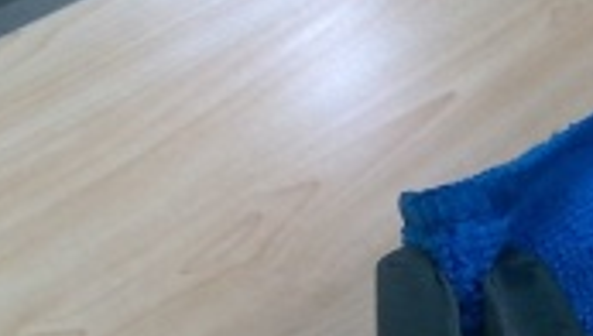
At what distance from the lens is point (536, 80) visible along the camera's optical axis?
0.309m

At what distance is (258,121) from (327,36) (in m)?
0.062

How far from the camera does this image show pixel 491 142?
0.943 ft

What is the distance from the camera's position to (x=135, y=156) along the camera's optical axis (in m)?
0.314

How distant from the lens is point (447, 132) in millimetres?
295

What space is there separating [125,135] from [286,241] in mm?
95

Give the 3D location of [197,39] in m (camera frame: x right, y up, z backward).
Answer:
(-0.045, 0.059, -0.365)

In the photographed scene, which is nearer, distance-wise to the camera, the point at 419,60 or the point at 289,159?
the point at 289,159

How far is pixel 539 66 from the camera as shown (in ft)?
1.031

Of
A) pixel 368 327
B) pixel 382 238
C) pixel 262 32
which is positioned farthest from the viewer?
pixel 262 32

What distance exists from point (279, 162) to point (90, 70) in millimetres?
114

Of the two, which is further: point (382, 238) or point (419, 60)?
point (419, 60)

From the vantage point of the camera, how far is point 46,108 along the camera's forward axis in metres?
0.345

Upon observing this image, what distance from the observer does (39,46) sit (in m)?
0.380

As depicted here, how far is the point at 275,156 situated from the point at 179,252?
5.6 cm

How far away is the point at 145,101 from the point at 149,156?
3.5cm

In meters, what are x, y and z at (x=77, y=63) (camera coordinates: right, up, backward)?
(-0.100, 0.047, -0.366)

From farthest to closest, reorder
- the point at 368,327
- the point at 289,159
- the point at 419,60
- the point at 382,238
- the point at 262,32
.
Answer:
the point at 262,32
the point at 419,60
the point at 289,159
the point at 382,238
the point at 368,327

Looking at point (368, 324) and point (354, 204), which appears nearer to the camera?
point (368, 324)

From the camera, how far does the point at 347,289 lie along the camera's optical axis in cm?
24.9

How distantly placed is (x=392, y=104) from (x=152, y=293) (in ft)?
0.408

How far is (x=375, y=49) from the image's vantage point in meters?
0.340

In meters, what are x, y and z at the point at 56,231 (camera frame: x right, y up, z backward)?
(-0.089, -0.025, -0.290)
